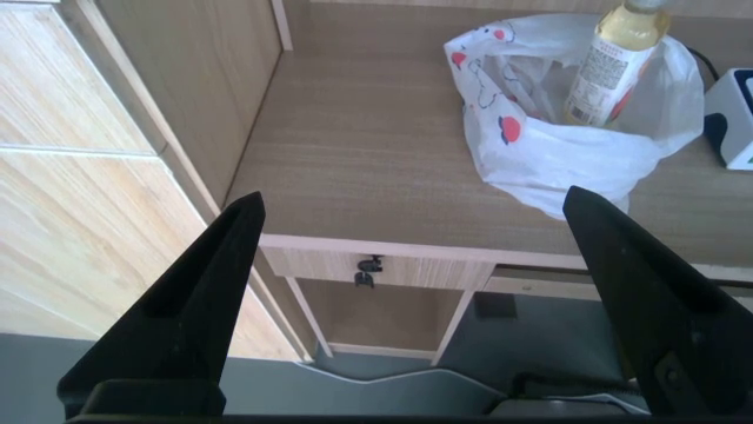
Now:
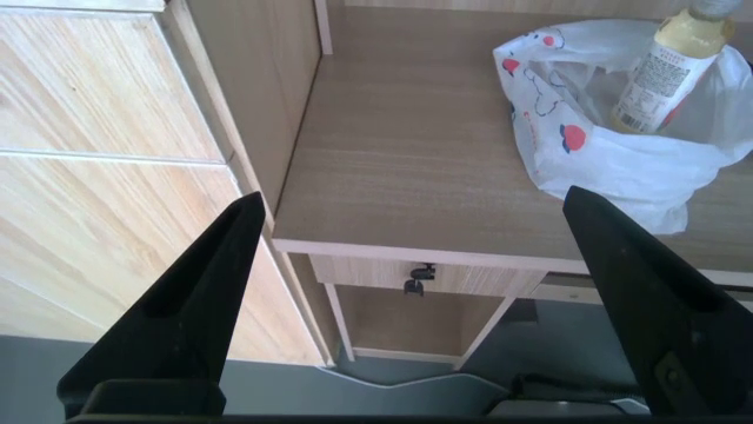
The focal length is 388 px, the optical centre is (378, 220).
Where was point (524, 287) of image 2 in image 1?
[476, 280]
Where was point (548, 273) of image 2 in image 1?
[497, 265]
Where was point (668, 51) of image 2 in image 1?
[607, 43]
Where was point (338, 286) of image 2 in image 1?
[299, 280]
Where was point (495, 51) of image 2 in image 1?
[446, 45]
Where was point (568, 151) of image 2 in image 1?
[507, 142]
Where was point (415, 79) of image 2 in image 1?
[373, 74]
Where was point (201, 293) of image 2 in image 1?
on the gripper
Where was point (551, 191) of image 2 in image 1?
[495, 183]
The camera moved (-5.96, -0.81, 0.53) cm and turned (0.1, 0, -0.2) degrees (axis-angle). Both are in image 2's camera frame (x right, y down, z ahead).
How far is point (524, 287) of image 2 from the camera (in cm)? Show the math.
In image 1: (476, 280)
Lens distortion: small
With the camera's turn undone = (476, 280) rotated by (-0.1, 0, 0.2) degrees = (476, 281)
Disparity in x = 476 - 524 = -48 px
Pixels from centre = 476 - 378 = 98 px
Depth = (focal length × move right - pixels from centre × move ahead) / disparity = (388 × (-5.96) - 98 × 0.53) / (-48) = (-2312.48 - 51.94) / (-48) = -2364.42 / (-48) = 49.3 cm
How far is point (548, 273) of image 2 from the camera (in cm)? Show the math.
In image 1: (497, 265)
Lens distortion: small
With the camera's turn undone = (497, 265) rotated by (-0.1, 0, 0.2) degrees = (497, 266)
Disparity in x = 497 - 548 = -51 px
Pixels from centre = 497 - 378 = 119 px
Depth = (focal length × move right - pixels from centre × move ahead) / disparity = (388 × (-5.96) - 119 × 0.53) / (-51) = (-2312.48 - 63.07) / (-51) = -2375.55 / (-51) = 46.6 cm
